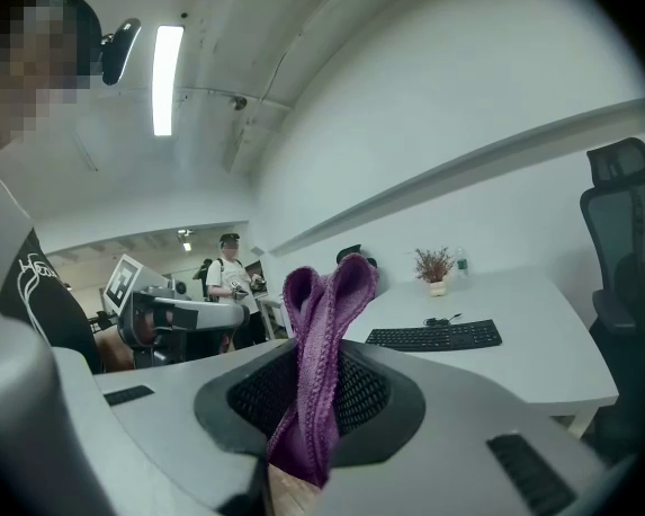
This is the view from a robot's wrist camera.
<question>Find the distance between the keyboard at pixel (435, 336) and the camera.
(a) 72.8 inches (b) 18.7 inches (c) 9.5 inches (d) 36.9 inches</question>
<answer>b</answer>
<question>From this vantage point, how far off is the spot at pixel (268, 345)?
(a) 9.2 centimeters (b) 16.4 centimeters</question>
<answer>a</answer>
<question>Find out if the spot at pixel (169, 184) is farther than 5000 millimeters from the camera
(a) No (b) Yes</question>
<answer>a</answer>
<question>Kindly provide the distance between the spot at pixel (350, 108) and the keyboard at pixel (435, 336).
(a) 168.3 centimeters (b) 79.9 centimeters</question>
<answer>a</answer>
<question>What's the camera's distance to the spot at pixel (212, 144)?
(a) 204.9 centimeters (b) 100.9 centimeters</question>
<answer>a</answer>
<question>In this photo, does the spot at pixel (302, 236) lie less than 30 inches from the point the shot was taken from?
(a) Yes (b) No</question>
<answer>b</answer>
